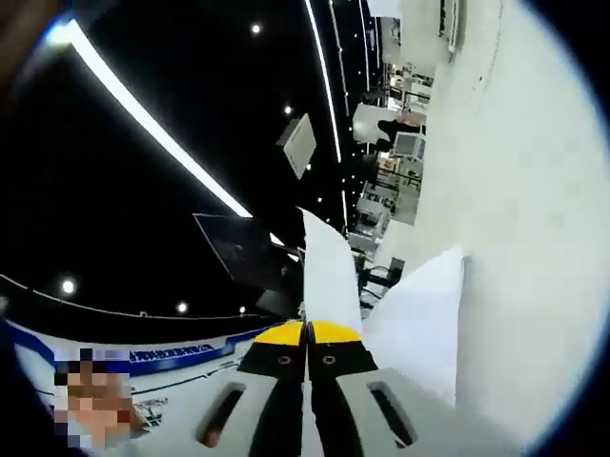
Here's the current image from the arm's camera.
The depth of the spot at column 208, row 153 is 2.2 meters.
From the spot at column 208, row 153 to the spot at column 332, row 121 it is 3.3 meters.
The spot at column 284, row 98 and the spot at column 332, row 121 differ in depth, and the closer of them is the spot at column 284, row 98.
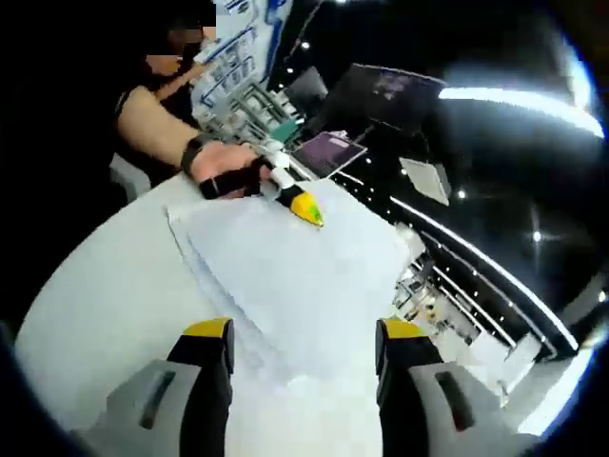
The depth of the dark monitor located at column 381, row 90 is 0.7 meters.
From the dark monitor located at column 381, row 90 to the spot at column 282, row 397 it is 1.0 meters.
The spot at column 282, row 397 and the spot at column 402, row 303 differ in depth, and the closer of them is the spot at column 282, row 397.
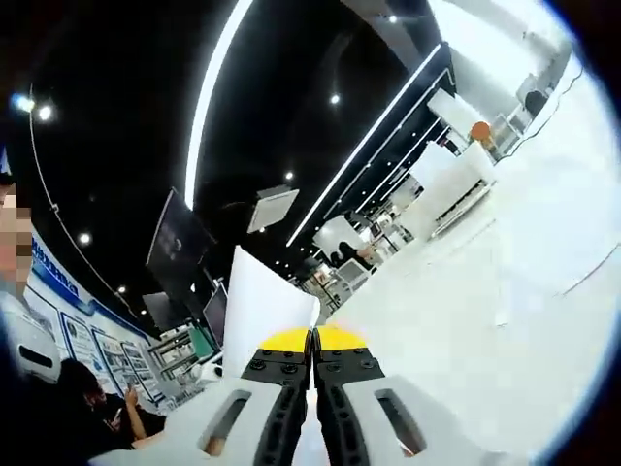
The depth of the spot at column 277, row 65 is 1.8 meters.
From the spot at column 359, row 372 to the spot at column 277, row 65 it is 2.7 meters.
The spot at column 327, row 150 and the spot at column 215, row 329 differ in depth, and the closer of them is the spot at column 215, row 329.
